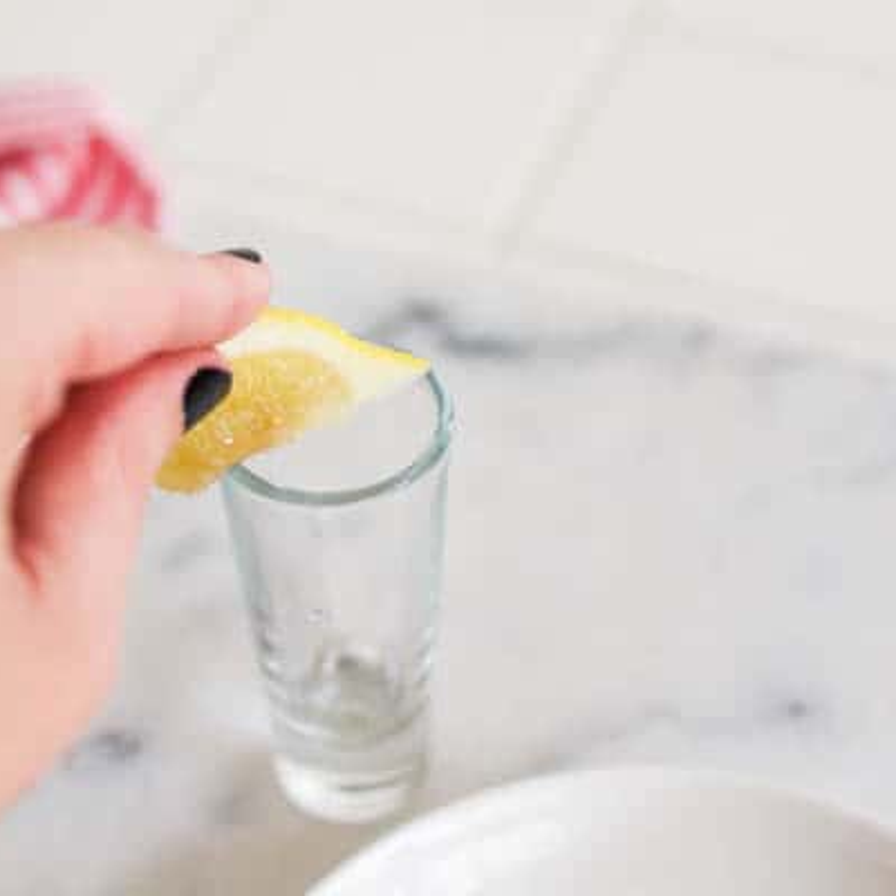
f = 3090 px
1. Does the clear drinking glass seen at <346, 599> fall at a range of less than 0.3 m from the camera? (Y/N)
N.
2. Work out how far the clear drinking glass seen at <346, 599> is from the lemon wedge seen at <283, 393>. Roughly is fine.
~7 cm.
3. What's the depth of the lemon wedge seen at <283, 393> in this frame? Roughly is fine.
~64 cm.
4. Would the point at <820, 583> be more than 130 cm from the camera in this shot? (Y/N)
N.
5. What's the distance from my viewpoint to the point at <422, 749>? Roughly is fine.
~71 cm.
